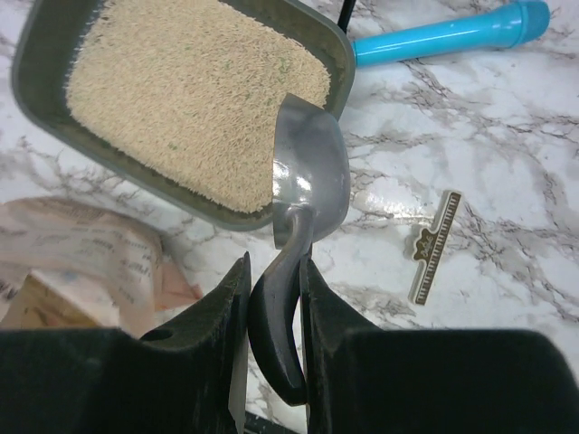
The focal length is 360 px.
Question: Which one is closer to the lens, the blue tube at pixel [442, 33] or the silver scoop at pixel [309, 176], in this image?
A. the blue tube B. the silver scoop
Answer: B

